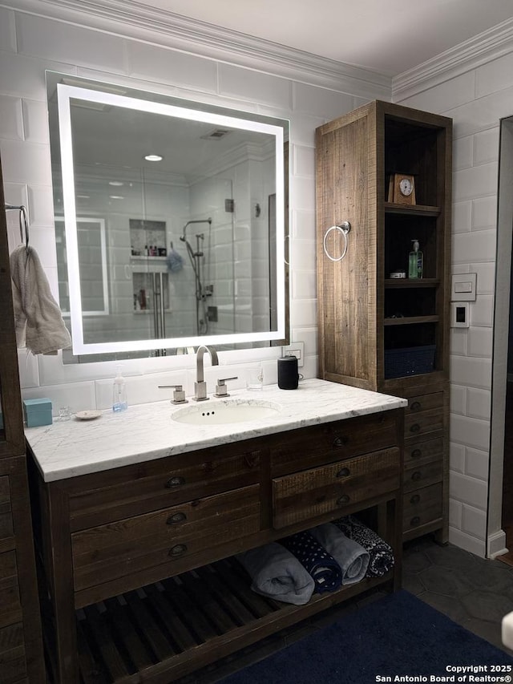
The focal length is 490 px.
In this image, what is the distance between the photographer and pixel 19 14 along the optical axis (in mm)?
1762

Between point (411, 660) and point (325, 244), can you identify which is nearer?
point (411, 660)

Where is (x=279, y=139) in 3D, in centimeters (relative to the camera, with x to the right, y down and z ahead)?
(11, -99, 238)

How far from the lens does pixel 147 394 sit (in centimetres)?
212

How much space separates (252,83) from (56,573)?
2.16 m

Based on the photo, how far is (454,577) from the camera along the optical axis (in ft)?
7.48

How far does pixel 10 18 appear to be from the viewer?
1.74 metres

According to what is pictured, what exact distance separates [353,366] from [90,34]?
1.80m

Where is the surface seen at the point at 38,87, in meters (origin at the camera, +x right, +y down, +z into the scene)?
(-0.80, -0.94, 1.80)

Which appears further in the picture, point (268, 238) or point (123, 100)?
point (268, 238)

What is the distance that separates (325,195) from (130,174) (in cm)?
98

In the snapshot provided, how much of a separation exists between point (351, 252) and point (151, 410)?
1.18 metres

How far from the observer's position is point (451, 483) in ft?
8.48

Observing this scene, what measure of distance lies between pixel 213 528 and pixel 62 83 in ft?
5.63

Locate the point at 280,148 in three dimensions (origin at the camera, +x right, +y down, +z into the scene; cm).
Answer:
(12, -95, 239)

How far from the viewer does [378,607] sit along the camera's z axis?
207 centimetres

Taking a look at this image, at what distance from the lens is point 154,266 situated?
2080 mm

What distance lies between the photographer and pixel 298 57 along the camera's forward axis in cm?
236

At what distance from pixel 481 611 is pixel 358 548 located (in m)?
0.57

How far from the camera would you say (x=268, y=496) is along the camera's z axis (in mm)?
1772

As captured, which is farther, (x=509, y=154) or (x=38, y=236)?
(x=509, y=154)
